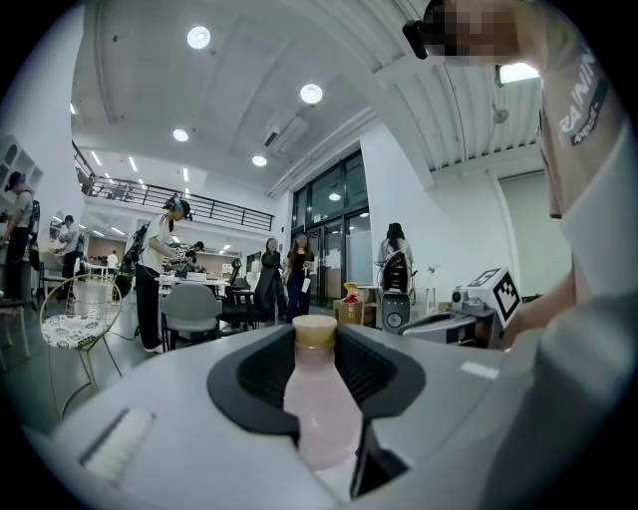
the spot at <264, 267> camera depth - 1.96 m.
which nearer the spot at <450, 295> vs the spot at <283, 202> - The spot at <450, 295>.
depth at the spot at <248, 263> - 6.47 m.
the spot at <327, 256> camera depth - 4.43 m.
camera-nearest of the spot at <216, 159> and the spot at <267, 275> - The spot at <267, 275>.
dist the spot at <267, 275> to the spot at <216, 159> - 5.71 m.
